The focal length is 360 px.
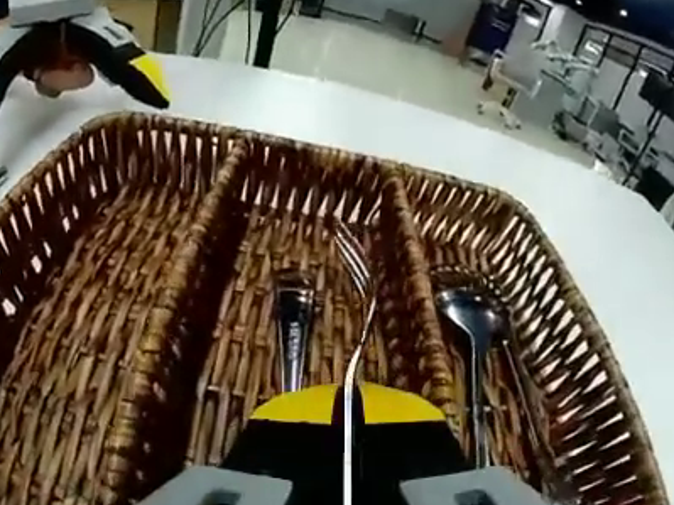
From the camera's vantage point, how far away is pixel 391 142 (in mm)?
333

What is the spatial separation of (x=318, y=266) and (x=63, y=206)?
13.5 cm

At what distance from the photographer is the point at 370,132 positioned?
33.9 centimetres

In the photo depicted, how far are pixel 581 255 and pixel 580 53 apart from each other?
593.6cm

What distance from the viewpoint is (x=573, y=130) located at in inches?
154.40

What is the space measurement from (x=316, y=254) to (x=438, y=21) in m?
5.733

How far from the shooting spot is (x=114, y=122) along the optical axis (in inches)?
6.10

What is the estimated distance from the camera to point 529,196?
0.333 metres

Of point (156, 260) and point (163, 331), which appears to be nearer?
point (163, 331)

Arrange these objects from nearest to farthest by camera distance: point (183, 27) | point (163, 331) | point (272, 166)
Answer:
point (163, 331)
point (272, 166)
point (183, 27)

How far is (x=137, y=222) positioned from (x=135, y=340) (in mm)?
74

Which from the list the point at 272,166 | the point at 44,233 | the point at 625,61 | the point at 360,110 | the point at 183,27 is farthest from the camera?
the point at 625,61

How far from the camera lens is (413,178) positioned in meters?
0.187

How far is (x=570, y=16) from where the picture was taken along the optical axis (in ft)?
12.063

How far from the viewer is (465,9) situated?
426.0 cm

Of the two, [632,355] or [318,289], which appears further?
[632,355]

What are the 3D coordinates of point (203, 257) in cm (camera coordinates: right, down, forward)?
(-4.9, 0.2, 12.5)

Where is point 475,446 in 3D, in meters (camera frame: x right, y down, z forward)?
(0.053, 0.078, 0.118)

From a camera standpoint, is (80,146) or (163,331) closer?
(163,331)

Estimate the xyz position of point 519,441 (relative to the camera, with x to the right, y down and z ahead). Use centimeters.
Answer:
(7.8, 8.4, 12.4)

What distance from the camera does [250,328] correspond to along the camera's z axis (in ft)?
0.469

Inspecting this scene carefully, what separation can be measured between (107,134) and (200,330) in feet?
0.392

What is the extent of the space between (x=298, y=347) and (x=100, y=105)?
0.304 m
